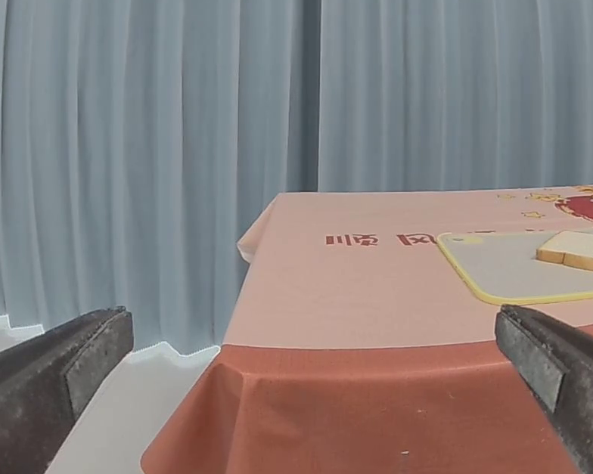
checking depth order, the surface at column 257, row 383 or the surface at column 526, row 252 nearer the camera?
Between the surface at column 257, row 383 and the surface at column 526, row 252, the lens is nearest to the surface at column 257, row 383.

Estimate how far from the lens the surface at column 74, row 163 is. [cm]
From where the picture was taken, the surface at column 74, row 163 is about 130.3 cm away.

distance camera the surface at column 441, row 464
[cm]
In this image, the depth of the surface at column 441, row 464 is roughly 25.0 cm.

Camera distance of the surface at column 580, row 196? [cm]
The z-distance from the camera to the surface at column 580, row 196 is 68.9 cm.

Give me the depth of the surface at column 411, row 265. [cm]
Seen from the camera, the surface at column 411, row 265 lies at a depth of 41.2 cm.

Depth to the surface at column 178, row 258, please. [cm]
The depth of the surface at column 178, row 258 is 138.6 cm.

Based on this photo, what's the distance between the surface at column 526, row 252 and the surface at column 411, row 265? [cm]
The surface at column 411, row 265 lies at a distance from the surface at column 526, row 252 of about 13.7 cm.

